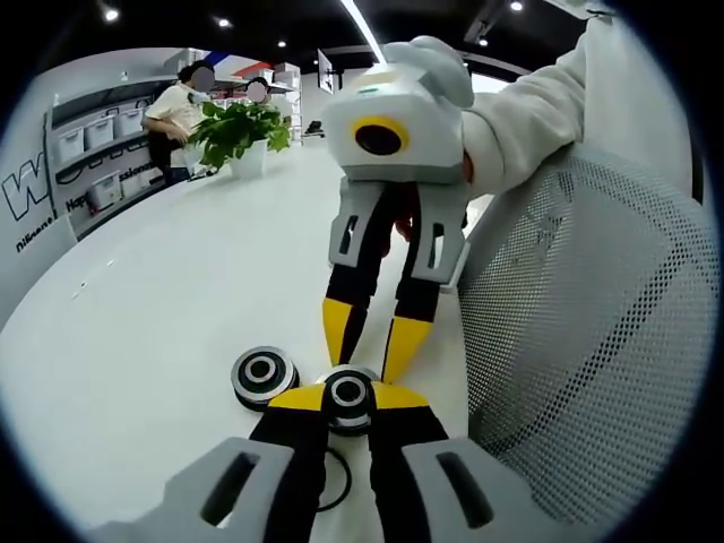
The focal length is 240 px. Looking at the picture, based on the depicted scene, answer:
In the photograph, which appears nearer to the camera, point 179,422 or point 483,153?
point 179,422

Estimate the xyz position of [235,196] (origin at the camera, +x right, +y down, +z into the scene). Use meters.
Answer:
(-0.306, -0.201, 0.523)

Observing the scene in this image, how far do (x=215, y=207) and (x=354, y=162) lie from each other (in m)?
0.47

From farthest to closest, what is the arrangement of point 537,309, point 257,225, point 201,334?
1. point 257,225
2. point 201,334
3. point 537,309

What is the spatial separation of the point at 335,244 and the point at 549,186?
0.21 metres

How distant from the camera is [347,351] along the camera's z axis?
0.15 metres

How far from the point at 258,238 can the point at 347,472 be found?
30.7cm

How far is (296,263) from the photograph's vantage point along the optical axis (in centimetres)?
26.5

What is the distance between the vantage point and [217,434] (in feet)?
0.35

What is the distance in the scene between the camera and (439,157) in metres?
0.11

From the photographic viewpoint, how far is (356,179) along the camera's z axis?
0.15 metres

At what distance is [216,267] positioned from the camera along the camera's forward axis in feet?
0.85

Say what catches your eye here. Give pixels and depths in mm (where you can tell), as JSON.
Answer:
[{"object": "thin black rubber ring", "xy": [329, 485]}, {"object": "small metal wheel", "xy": [347, 396], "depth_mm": 121}, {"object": "grey mesh chair", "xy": [577, 341]}]

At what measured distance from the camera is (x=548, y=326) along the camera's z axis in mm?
135

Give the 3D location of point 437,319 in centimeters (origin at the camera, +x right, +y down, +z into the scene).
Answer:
(6.7, 3.7, 19.3)

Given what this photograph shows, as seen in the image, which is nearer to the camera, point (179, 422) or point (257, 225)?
point (179, 422)

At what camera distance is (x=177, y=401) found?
11.9 cm

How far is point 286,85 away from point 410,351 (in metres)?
4.62
